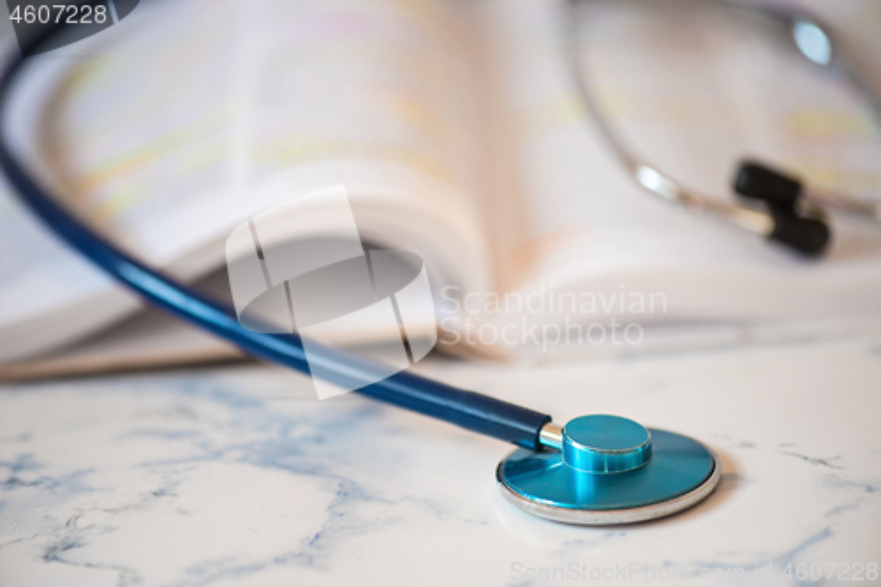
1. I'm curious how long the stethoscope chest piece is.
~0.045 meters
2. i need the depth for the stethoscope chest piece
~0.221 meters
